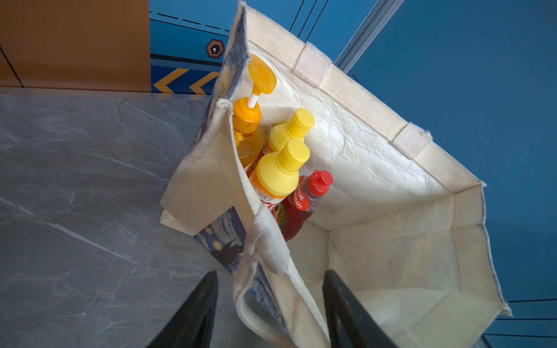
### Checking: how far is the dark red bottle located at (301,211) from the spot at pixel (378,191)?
roughly 12.7 centimetres

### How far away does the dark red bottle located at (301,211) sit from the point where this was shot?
roughly 28.7 centimetres

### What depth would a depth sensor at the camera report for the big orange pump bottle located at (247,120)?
roughly 22.3 centimetres

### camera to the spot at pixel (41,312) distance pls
roughly 22.8 centimetres

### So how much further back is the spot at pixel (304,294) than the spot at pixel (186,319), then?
roughly 6.4 centimetres

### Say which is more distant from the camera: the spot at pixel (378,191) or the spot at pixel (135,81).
the spot at pixel (135,81)

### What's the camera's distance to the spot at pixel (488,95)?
roughly 44.9 centimetres

